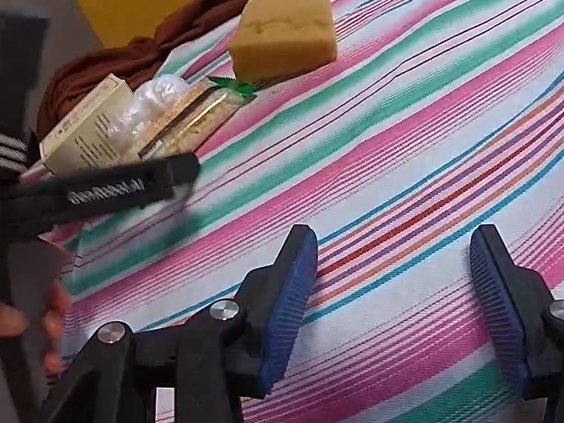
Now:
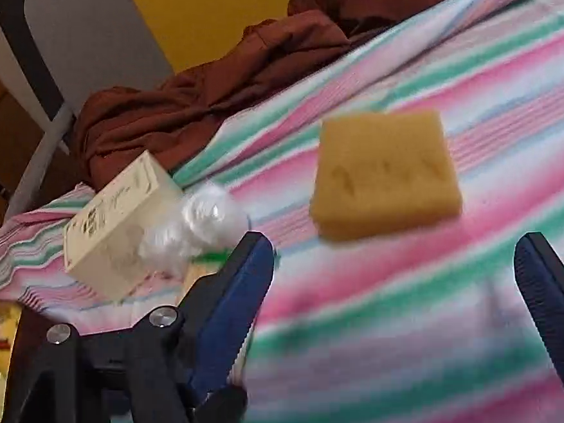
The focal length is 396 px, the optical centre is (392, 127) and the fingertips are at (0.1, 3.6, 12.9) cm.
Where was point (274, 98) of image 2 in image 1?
[209, 33]
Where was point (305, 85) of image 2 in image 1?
[233, 21]
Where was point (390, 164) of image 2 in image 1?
[289, 20]
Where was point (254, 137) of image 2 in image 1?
[194, 59]
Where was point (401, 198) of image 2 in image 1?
[295, 36]
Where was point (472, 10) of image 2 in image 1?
out of view
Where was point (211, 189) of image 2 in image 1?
[162, 77]
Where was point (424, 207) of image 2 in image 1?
[310, 43]
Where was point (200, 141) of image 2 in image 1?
[150, 74]
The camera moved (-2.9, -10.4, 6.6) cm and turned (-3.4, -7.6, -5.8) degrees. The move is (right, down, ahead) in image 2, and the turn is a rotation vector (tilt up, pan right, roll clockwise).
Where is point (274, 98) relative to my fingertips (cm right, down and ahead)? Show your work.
Same point in image 1: (209, 33)
Lens distortion: too large to triangulate
Depth ≈ 29.0 cm
Right of the camera ≈ -8.9 cm
Down from the camera ≈ -2.2 cm
From the fingertips = (right, down, depth) - fingertips = (-8.9, -2.2, 29.0) - (0.1, 3.6, 12.9) = (-9.0, -5.8, 16.1) cm
Between the fingers? no
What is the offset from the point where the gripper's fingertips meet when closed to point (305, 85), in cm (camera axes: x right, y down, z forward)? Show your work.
Same point in image 1: (233, 21)
Lens distortion: too large to triangulate
Depth ≈ 29.3 cm
Right of the camera = (x - centre x) × depth / focal length = (305 - 392) × 29.3 / 396 = -6.4 cm
Down from the camera = (y - centre y) × depth / focal length = (85 - 127) × 29.3 / 396 = -3.1 cm
From the fingertips = (right, down, depth) - fingertips = (-6.4, -3.1, 29.3) - (0.1, 3.6, 12.9) = (-6.5, -6.7, 16.4) cm
Between the fingers? no
